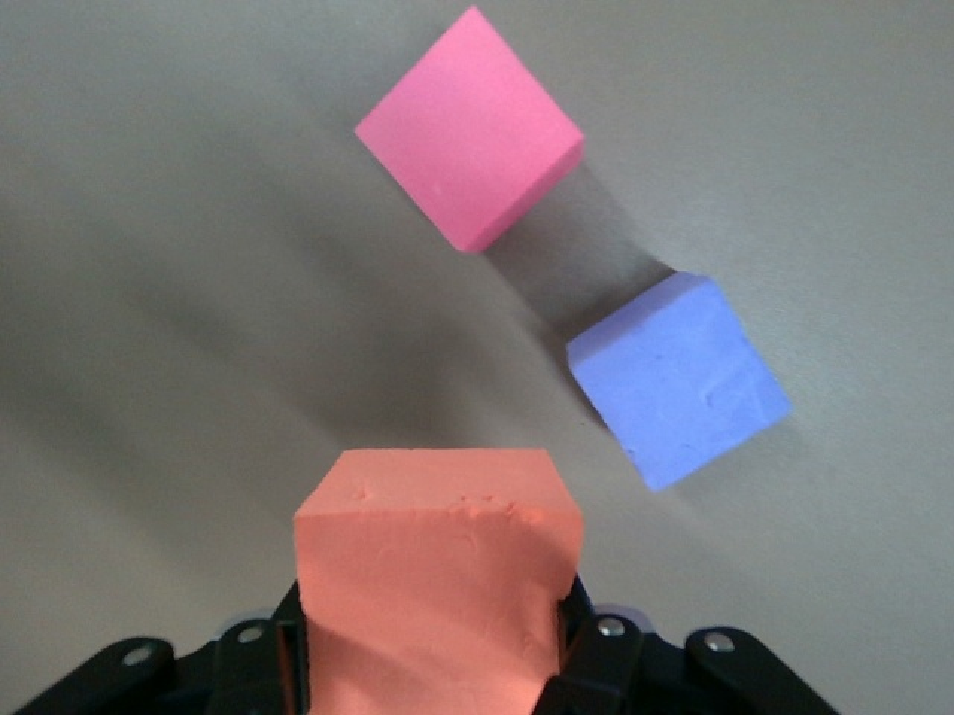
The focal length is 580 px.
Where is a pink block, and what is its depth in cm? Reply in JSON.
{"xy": [468, 133], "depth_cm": 20.2}
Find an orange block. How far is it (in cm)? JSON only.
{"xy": [438, 554], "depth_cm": 12.1}
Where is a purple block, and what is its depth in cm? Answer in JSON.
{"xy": [680, 388], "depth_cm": 20.9}
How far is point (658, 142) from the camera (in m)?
0.248
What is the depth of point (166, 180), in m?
0.284
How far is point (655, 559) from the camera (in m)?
0.283
